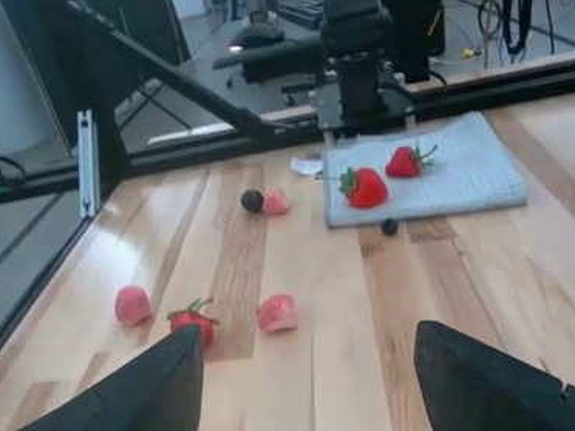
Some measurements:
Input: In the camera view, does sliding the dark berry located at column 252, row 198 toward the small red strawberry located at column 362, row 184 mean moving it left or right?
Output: Right
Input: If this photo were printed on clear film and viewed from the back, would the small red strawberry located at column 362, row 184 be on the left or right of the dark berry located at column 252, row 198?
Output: Left
